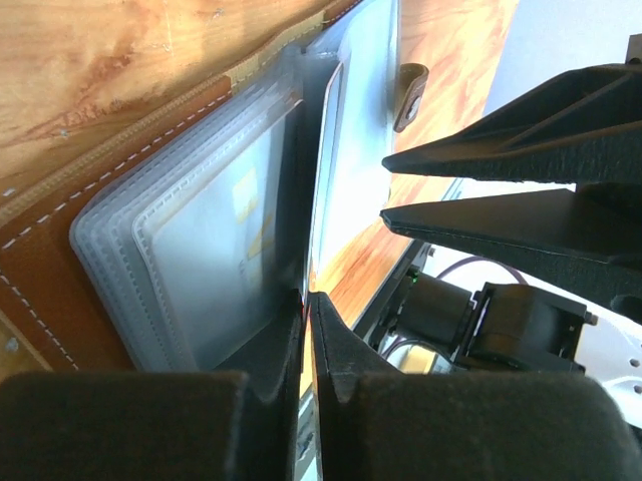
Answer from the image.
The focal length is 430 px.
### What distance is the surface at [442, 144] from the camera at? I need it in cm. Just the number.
15.5

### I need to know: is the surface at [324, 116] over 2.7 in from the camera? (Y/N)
Y

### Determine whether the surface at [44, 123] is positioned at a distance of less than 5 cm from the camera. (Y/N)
N

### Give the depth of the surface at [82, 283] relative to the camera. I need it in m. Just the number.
0.081

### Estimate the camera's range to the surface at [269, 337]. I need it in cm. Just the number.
9.9

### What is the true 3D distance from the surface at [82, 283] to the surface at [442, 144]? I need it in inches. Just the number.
4.8

